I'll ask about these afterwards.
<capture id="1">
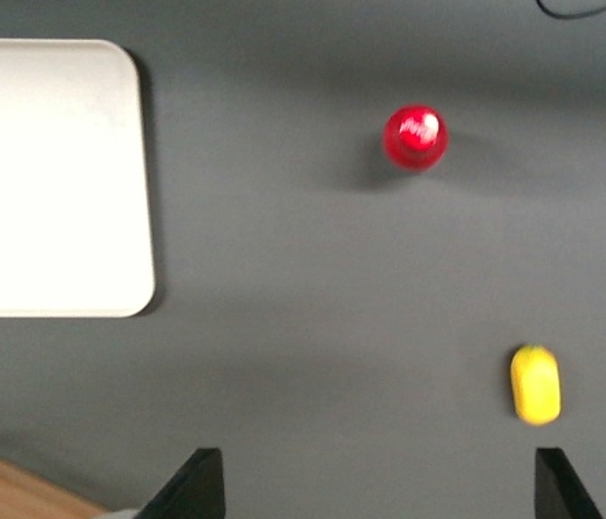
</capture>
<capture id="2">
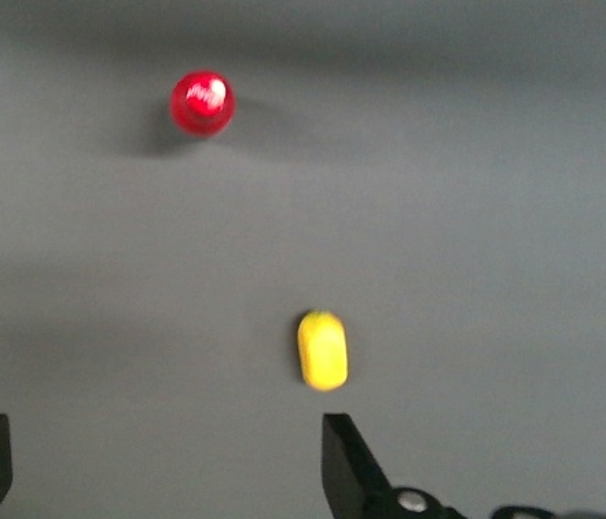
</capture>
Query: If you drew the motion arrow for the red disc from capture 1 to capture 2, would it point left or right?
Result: left
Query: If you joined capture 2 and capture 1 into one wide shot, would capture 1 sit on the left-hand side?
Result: yes
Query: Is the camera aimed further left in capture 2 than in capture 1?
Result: no
